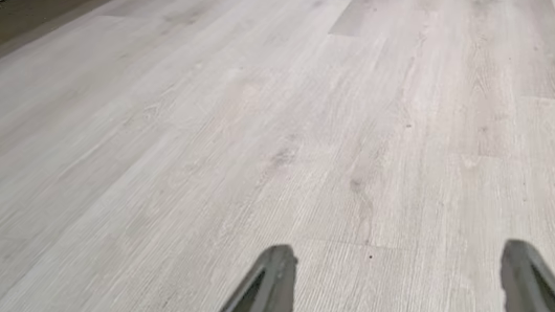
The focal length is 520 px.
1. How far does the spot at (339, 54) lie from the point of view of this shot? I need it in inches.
about 59.6 in
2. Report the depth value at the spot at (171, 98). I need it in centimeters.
about 132.5 cm
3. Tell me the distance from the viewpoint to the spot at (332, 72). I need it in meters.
about 1.409 m
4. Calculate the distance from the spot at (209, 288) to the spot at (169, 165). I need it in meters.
about 0.354 m
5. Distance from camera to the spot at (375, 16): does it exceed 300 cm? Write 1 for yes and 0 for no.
0
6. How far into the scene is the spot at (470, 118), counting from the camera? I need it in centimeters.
about 114.4 cm
